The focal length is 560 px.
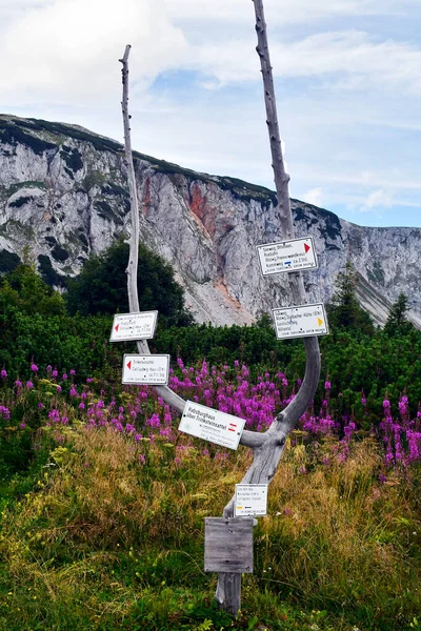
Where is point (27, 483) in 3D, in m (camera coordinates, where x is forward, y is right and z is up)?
(6.27, -2.03, -1.87)

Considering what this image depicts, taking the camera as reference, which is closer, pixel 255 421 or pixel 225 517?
pixel 225 517

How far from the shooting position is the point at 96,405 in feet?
29.6

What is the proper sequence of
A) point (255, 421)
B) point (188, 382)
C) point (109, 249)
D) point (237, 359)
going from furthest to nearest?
point (109, 249)
point (237, 359)
point (188, 382)
point (255, 421)

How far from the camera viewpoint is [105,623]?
4.09m

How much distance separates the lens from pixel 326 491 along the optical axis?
6.00 metres

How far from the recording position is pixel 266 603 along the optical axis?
173 inches

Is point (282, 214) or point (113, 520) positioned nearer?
point (282, 214)

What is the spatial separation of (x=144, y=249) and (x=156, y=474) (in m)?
22.4

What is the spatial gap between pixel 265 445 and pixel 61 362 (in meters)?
7.03

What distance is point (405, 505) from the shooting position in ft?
18.7

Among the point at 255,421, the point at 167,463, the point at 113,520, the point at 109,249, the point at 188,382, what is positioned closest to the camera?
the point at 113,520

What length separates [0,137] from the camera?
79.8 meters

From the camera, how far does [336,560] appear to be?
4.80m

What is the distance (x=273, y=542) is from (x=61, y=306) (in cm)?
1600

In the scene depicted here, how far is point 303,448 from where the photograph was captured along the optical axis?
6902 millimetres

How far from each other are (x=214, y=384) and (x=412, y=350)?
3811 mm

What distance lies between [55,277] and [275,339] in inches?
2246

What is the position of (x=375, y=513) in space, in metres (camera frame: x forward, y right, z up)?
(5.83, 1.70, -2.05)

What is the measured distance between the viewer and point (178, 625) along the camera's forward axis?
3.99 metres

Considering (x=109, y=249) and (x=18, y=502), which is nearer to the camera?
(x=18, y=502)

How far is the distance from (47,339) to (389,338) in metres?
7.96

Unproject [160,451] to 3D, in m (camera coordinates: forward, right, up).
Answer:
(6.84, -0.61, -1.65)
